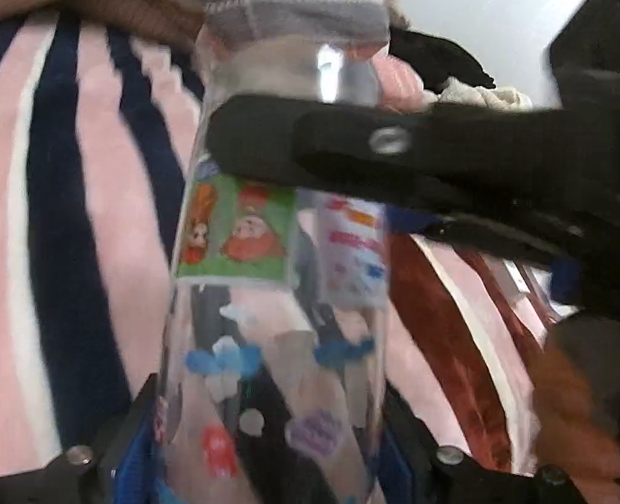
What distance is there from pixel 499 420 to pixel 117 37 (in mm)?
549

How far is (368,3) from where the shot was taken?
401 millimetres

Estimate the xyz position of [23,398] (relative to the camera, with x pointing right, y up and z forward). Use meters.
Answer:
(-0.091, -0.046, 0.088)

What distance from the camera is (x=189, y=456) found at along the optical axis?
71 mm

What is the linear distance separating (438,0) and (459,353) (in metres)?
3.039

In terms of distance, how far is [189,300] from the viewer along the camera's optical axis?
0.082m

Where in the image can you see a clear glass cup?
(274, 334)

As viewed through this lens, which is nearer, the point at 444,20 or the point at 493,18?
the point at 493,18

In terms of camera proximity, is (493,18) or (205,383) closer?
(205,383)

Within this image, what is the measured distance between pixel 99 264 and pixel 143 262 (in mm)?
21

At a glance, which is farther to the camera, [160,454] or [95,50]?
[95,50]

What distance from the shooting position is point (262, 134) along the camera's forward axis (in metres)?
0.076

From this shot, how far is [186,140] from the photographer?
246 millimetres

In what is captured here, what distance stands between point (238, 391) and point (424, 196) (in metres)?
0.053

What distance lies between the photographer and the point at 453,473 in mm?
69

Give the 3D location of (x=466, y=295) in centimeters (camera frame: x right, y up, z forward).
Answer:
(13.5, -3.4, 30.3)

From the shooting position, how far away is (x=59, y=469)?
57 millimetres

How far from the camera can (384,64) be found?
65.1cm
